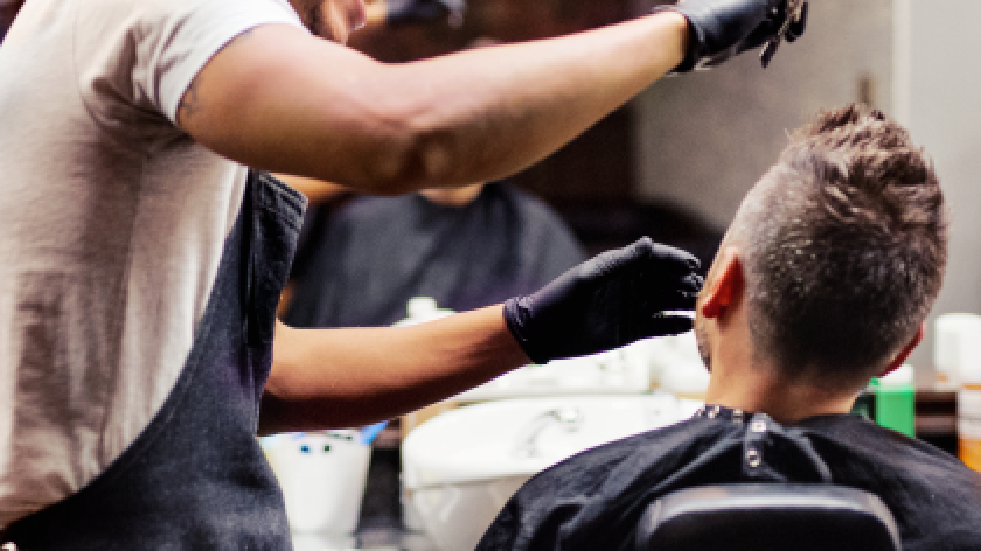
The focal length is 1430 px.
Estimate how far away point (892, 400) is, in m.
2.551
